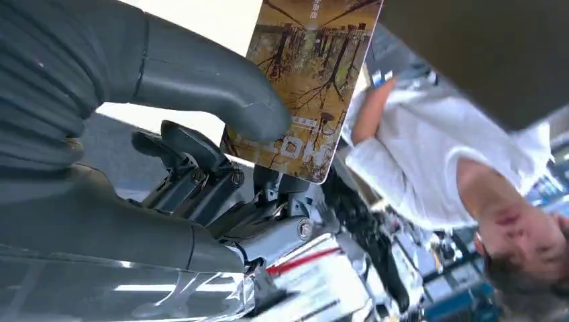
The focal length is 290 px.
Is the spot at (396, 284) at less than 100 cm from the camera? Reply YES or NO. NO
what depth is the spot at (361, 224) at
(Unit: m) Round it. 1.95 m
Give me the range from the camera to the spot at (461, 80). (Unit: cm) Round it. 23 cm
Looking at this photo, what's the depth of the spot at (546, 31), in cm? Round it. 21 cm
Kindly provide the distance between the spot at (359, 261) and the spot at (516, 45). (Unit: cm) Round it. 164 cm
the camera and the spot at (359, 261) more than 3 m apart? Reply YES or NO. NO
